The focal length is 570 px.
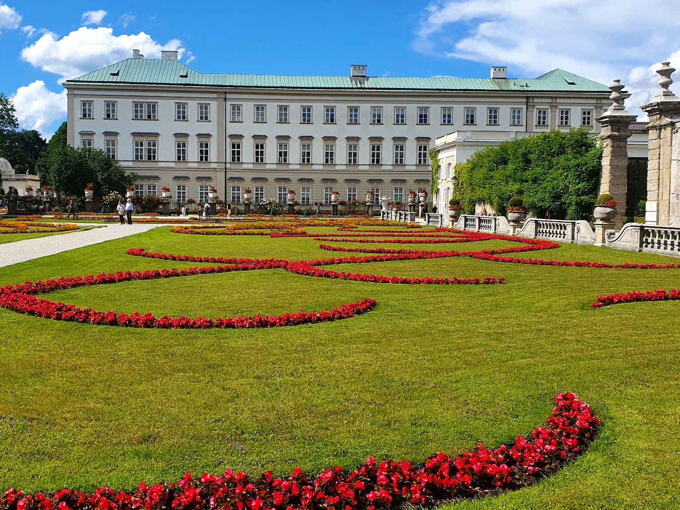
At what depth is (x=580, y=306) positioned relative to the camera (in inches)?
305

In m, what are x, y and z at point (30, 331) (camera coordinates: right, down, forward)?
(-3.32, 0.83, 5.90)

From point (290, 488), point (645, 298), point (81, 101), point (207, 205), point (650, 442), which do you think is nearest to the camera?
point (290, 488)

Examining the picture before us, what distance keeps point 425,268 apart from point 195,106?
4483 centimetres

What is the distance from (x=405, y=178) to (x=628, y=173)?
31.2 meters

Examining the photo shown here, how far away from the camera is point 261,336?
19.5 ft

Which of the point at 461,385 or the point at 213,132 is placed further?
the point at 213,132

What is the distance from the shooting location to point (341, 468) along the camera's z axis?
3238 millimetres

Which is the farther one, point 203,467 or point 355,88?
point 355,88

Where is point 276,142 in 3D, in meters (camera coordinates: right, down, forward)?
(-6.08, -10.78, 53.28)

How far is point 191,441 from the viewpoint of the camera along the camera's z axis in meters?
3.55

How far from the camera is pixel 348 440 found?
143 inches

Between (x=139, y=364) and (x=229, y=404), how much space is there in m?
1.28

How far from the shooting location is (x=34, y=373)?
4.63 metres

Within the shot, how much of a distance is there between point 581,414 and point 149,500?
2.81 meters

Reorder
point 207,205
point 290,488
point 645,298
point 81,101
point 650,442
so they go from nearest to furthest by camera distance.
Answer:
1. point 290,488
2. point 650,442
3. point 645,298
4. point 207,205
5. point 81,101

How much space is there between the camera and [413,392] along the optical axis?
446 cm

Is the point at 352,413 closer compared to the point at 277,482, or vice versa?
the point at 277,482

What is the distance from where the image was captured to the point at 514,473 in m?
3.34

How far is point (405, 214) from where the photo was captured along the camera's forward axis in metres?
39.3

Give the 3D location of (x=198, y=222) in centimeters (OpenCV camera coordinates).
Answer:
(-833, -191, 3260)

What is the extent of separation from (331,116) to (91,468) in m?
52.6

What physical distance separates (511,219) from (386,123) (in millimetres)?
32919
